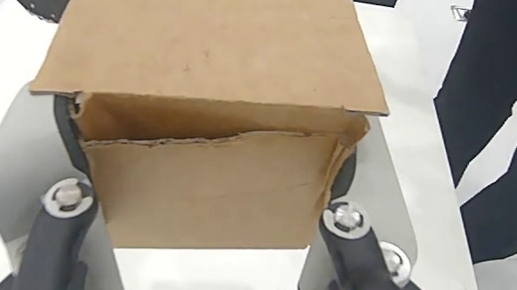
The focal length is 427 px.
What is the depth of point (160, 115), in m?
0.101
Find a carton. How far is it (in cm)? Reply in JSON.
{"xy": [206, 29], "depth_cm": 11.3}
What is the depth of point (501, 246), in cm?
91.2
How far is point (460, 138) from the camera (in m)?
0.941
